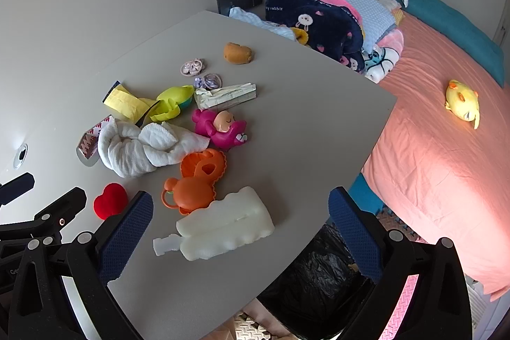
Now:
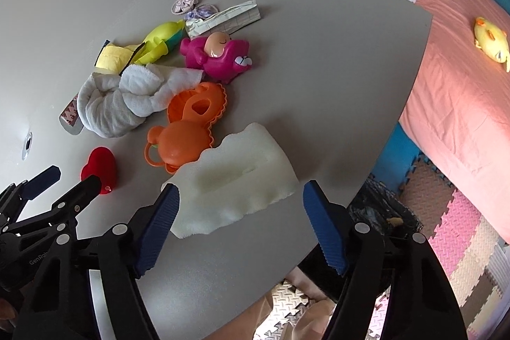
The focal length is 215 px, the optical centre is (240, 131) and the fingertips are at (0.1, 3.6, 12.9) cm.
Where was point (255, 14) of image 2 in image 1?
[253, 94]
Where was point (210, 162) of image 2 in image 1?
[215, 210]
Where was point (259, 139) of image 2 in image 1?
[250, 197]
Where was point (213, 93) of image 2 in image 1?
[218, 159]
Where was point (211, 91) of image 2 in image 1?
[216, 157]
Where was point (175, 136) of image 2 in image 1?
[188, 188]
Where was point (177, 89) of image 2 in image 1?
[189, 150]
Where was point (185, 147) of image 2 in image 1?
[195, 197]
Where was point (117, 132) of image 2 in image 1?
[134, 175]
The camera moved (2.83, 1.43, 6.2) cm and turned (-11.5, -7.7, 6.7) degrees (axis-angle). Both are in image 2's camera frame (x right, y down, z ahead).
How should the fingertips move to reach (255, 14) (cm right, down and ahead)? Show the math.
In image 1: (253, 94)
Lens distortion: too large to triangulate
Depth ≈ 19.7 cm
Right of the camera ≈ 1.6 cm
Down from the camera ≈ -12.0 cm
Offset = (right, down, depth) − fingertips = (1.6, -12.0, 19.7) − (0.1, 3.6, 12.9) = (1.5, -15.6, 6.8) cm
Between the fingers? no
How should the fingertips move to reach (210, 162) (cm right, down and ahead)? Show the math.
In image 1: (215, 210)
Lens distortion: small
With the camera's turn undone = (215, 210) rotated by (11.5, 7.7, -6.7) degrees = (251, 164)
Parallax in x = 251 − 210 = 41 px
Pixels from centre = 251 − 240 = 11 px
Depth = (focal length × move right − pixels from centre × move ahead) / parallax = (215 × 2.83 − 11 × 6.2) / 41 = (608.45 − 68.2) / 41 = 540.25 / 41 = 13.2 cm
Right of the camera = (x − centre x) × depth / focal length = (210 − 240) × 13.2 / 215 = -1.8 cm
Down from the camera = (y − centre y) × depth / focal length = (162 − 131) × 13.2 / 215 = 1.9 cm
Offset = (right, down, depth) − fingertips = (-1.8, 1.9, 13.2) − (0.1, 3.6, 12.9) = (-1.9, -1.7, 0.3) cm
Between the fingers? maybe
